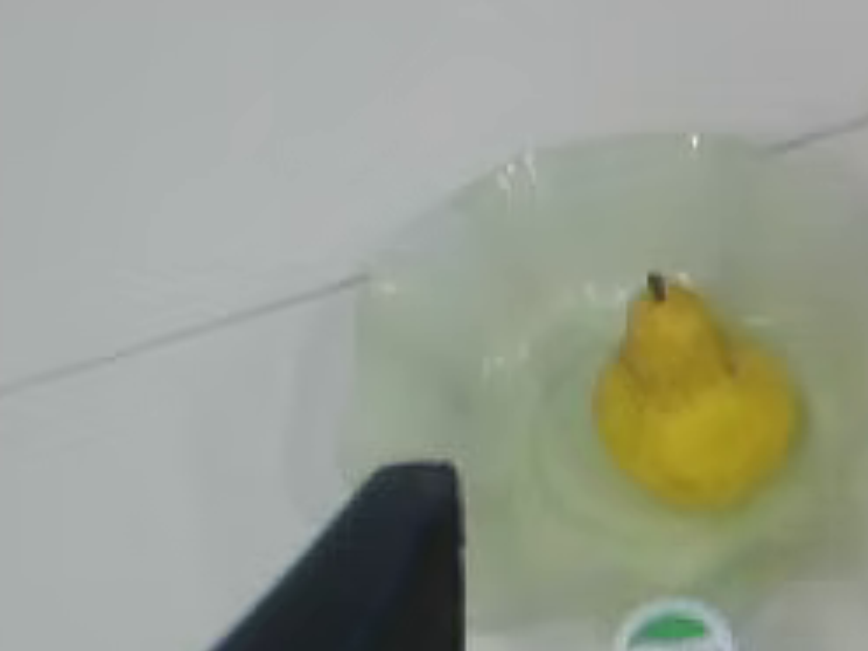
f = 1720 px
If the camera turned away from the yellow pear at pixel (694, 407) by mistake, from which edge of the view would the yellow pear leave, right or left?
Answer:
right
Hit the yellow pear sideways toward the farthest side edge of the frame. Which way is that, right or left?
Answer:
left
